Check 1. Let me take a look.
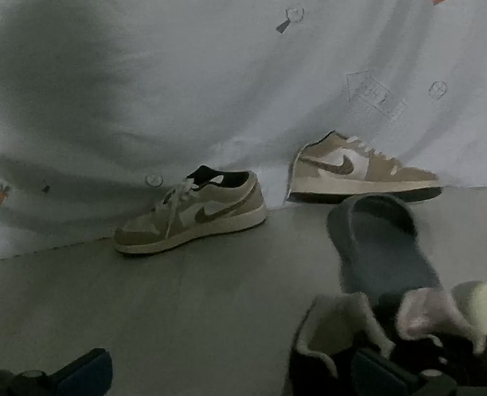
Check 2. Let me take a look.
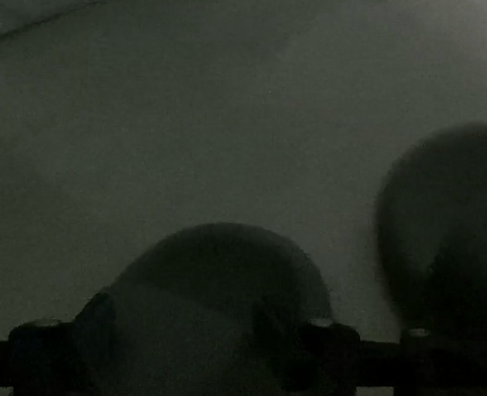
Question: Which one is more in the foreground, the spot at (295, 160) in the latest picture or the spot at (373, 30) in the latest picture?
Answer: the spot at (295, 160) in the latest picture

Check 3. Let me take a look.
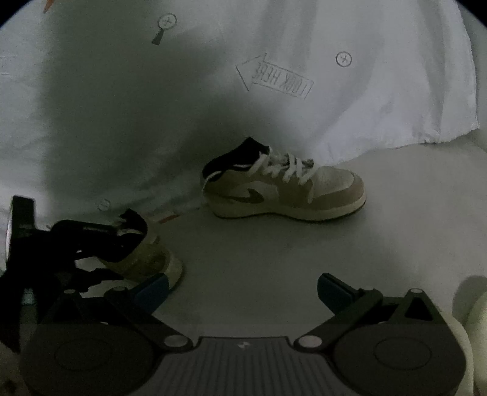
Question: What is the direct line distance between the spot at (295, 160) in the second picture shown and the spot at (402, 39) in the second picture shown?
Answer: My estimate is 13.1 centimetres.

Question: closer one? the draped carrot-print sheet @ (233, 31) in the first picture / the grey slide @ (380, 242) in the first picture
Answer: The grey slide is the nearer one.

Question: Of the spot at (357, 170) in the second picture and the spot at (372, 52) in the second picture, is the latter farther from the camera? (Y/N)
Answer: Y.

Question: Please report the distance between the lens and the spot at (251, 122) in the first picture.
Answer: 61.3 centimetres, roughly.

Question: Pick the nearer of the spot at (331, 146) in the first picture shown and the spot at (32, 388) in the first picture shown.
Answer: Should be the spot at (32, 388) in the first picture shown.

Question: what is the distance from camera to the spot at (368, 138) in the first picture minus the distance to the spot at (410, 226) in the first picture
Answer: Roughly 19.3 centimetres farther from the camera.

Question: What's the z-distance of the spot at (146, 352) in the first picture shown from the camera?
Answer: It's about 37.6 centimetres away.

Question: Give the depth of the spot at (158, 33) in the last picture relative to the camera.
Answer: 23.7 centimetres.

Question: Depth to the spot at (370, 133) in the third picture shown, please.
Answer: It's roughly 36.2 centimetres from the lens.

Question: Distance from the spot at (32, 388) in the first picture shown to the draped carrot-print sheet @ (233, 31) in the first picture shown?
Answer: Close to 57.0 centimetres.

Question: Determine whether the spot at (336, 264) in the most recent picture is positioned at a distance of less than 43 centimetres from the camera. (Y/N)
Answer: Y.

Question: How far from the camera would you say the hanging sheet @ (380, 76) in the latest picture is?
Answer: Depth: 29.2 centimetres.

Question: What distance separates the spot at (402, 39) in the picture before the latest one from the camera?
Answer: About 30.2 centimetres.

